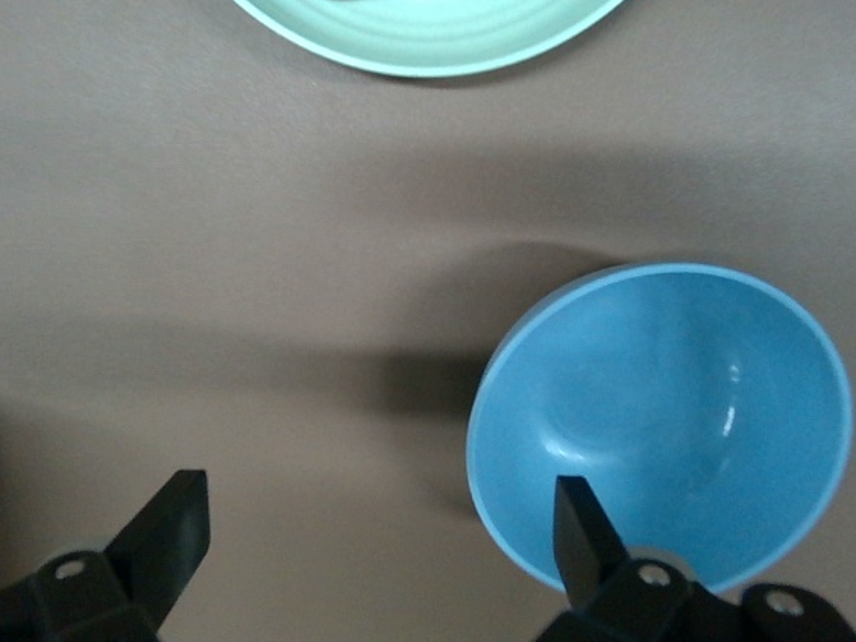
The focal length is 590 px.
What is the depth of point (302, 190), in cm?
24.1
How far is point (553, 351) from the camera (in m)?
0.251
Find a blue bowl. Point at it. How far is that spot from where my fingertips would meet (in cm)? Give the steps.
Where the fingertips would meet: at (382, 506), depth ~ 16.4 cm
Blue bowl: at (673, 407), depth ~ 25.8 cm
Ahead = object depth - fingertip depth = 25.8 - 16.4 = 9.4 cm
Right of the fingertips ~ 12.2 cm
Down from the fingertips ~ -0.8 cm
Straight-line distance = sqrt(ahead**2 + right**2 + down**2) = sqrt(9.4**2 + 12.2**2 + (-0.8)**2) = 15.4 cm
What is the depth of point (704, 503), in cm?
24.8
